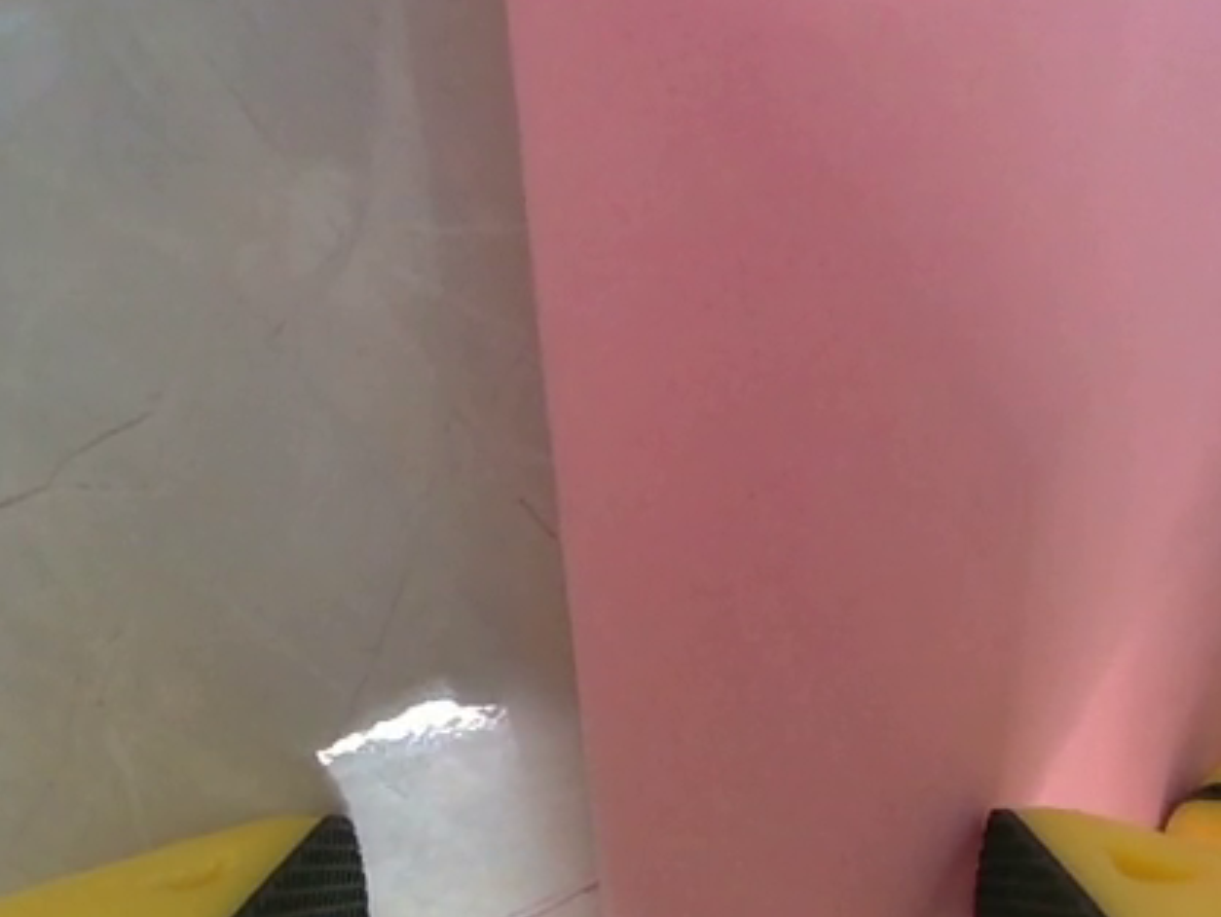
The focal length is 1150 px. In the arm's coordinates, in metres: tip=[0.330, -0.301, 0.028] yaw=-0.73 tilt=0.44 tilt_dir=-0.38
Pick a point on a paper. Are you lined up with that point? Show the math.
Paper: pixel (936, 313)
Spot straight below the gripper: (622, 806)
Offset right in the image ≈ 0.027 m
Offset up in the image ≈ 0.042 m
Image right, in the arm's axes = (cos(yaw), sin(yaw)) = (cos(-0.73), sin(-0.73)) = (0.745, -0.667)
Image up, in the arm's axes = (-sin(yaw), cos(yaw)) = (0.667, 0.745)
Move = offset right × image right + offset up × image up = 0.027 × (0.745, -0.667) + 0.042 × (0.667, 0.745) = (0.048, 0.013) m
Target = tip + move = (0.330, -0.301) + (0.048, 0.013) = (0.378, -0.288) m
Distance to move = √(0.048² + 0.013²) = 0.050 m
Lined up (within 0.02 m)? 0.050 ≥ 0.02, so no
